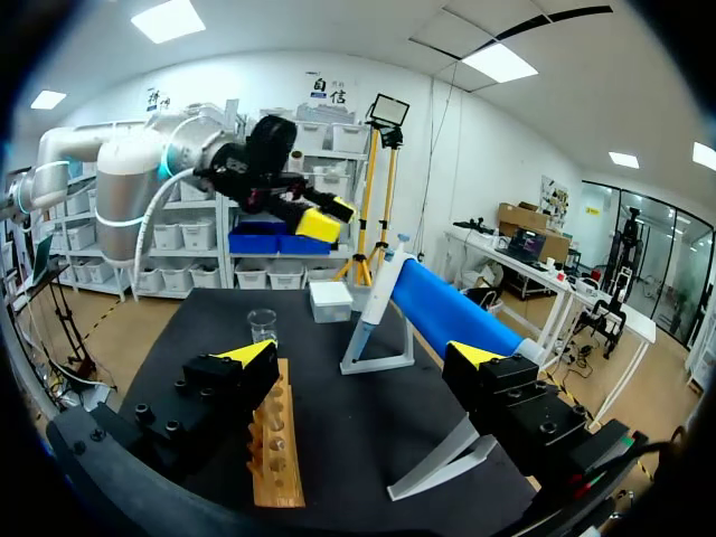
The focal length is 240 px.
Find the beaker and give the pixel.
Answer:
(263, 324)

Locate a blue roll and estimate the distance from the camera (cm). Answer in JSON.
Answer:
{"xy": [453, 314], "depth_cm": 23.1}

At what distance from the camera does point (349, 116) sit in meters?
2.084

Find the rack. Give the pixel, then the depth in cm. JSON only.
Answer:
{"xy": [274, 449], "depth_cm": 19.8}

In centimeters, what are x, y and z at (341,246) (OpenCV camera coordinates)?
(-18.9, -13.0, 212.4)

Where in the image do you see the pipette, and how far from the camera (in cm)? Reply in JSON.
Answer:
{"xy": [377, 295], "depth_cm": 35.0}

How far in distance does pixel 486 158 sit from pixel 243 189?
324.3 centimetres

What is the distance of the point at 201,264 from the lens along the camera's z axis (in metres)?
1.915

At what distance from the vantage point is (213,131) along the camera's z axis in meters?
0.224

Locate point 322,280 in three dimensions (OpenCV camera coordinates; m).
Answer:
(-0.371, 0.178, 2.171)

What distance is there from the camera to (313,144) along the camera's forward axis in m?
1.690

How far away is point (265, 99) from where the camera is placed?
1801mm

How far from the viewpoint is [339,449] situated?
27.9 centimetres

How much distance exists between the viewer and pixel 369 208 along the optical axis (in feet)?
7.914

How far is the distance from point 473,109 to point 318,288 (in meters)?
3.089

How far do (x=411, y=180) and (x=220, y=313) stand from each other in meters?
2.355

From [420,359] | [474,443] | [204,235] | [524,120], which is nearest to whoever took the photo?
[474,443]

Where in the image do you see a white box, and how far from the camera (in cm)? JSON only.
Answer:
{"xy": [332, 300], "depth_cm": 62.3}

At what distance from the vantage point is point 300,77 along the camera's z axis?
1.809 metres

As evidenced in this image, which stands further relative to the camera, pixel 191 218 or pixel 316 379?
pixel 191 218

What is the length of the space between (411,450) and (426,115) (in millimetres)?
2869

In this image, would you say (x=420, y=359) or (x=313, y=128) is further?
(x=313, y=128)
